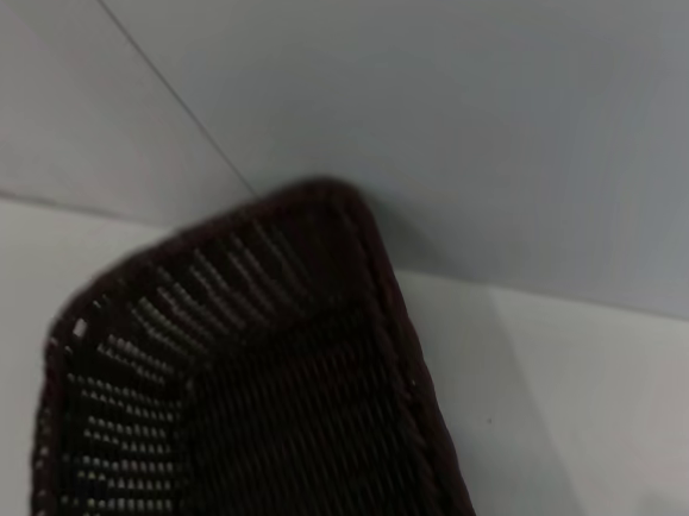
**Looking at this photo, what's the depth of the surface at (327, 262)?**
43.3 centimetres

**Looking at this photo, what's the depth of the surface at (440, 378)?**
41.5 centimetres

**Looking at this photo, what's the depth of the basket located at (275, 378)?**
45.3 centimetres

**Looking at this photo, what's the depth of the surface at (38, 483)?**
37.6 centimetres

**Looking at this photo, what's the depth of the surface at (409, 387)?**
32.8 centimetres

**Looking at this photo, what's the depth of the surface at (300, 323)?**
46.5 centimetres

